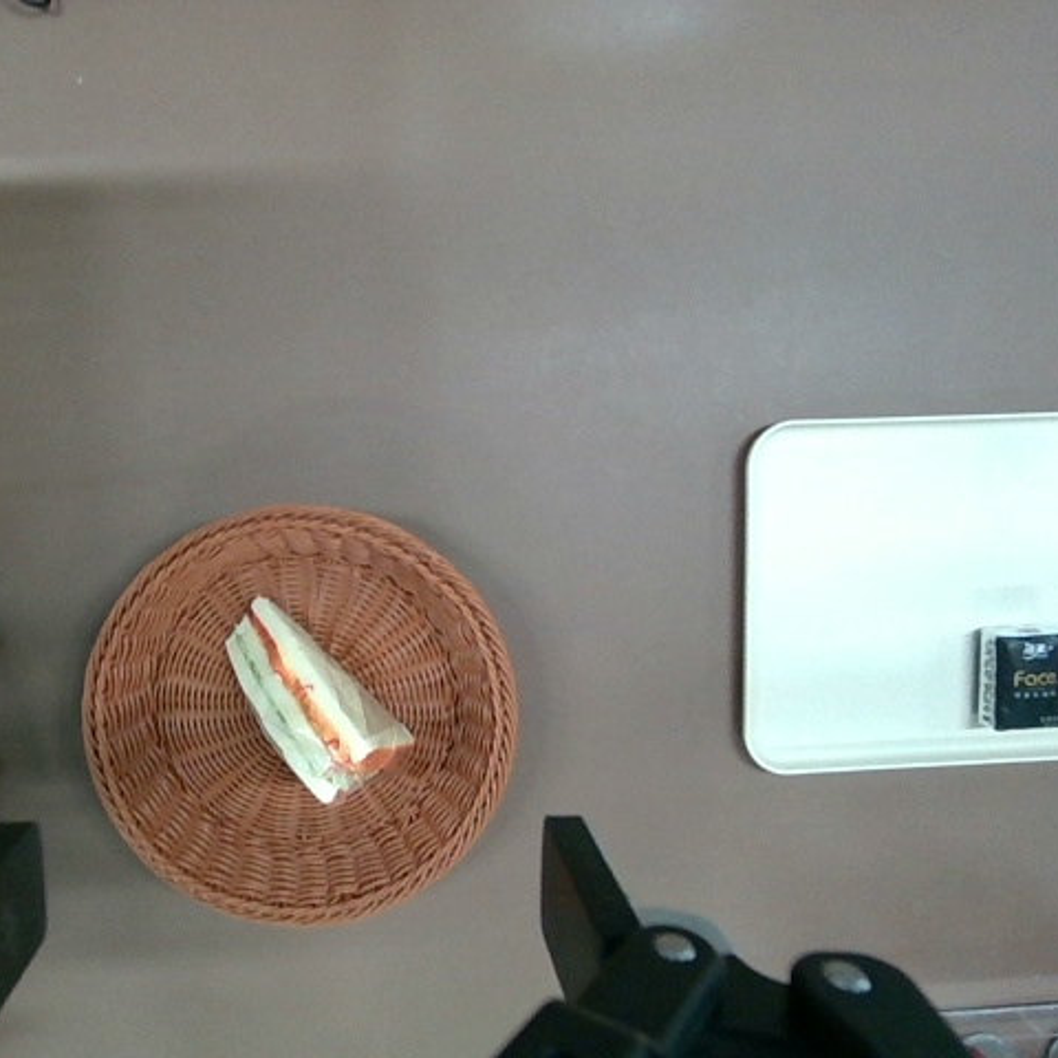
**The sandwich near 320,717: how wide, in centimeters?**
6.3

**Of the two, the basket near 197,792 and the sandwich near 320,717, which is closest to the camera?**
sandwich

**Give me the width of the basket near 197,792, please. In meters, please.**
0.290

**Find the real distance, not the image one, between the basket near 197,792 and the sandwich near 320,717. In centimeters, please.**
15.5

